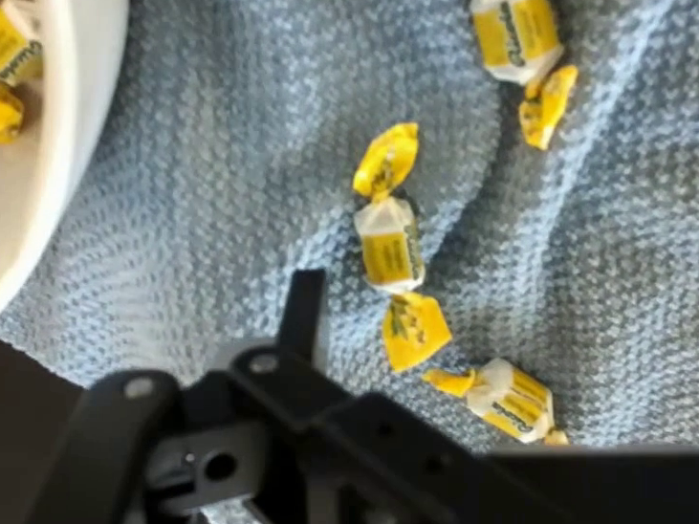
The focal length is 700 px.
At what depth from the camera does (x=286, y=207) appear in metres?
0.172

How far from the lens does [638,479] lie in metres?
0.091

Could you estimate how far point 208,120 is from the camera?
16.9cm

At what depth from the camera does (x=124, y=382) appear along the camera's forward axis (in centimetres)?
11.0

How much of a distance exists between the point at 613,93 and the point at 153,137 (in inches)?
4.24

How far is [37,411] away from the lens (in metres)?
0.257

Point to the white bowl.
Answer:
[91,77]

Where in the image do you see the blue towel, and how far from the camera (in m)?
[206,125], 0.169 m

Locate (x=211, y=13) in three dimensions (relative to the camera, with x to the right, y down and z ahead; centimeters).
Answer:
(-3.2, -5.8, 16.3)

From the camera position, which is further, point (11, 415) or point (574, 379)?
point (11, 415)

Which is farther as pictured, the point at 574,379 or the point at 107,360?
the point at 107,360

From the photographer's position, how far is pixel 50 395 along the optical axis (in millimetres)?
252

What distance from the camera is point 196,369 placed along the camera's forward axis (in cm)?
17.8

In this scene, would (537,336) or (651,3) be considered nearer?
(651,3)

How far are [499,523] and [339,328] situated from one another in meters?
0.121

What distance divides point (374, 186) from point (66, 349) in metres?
0.119

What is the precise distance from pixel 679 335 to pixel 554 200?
0.204 ft

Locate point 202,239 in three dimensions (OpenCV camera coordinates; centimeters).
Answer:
(-3.5, -0.6, 17.1)

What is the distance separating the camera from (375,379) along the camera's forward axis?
214mm
